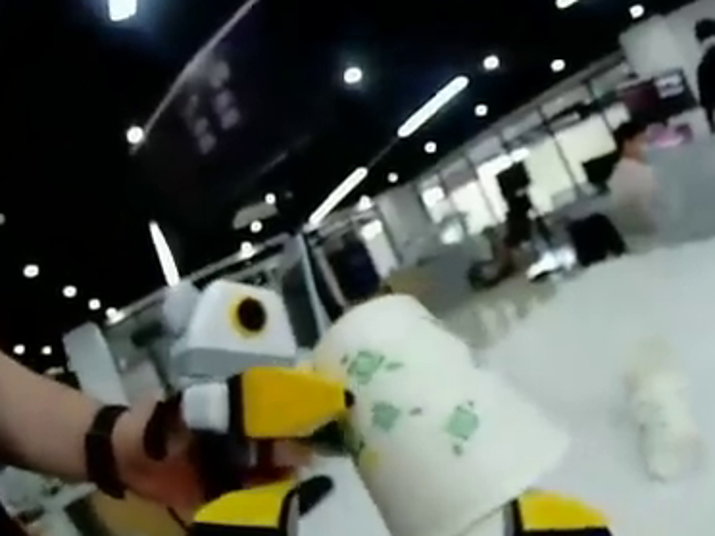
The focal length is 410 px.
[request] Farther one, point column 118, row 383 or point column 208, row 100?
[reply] Point column 118, row 383
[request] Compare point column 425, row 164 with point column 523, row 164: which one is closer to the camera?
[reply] Point column 523, row 164
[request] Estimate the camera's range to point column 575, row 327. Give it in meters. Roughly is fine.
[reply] Approximately 0.7 m
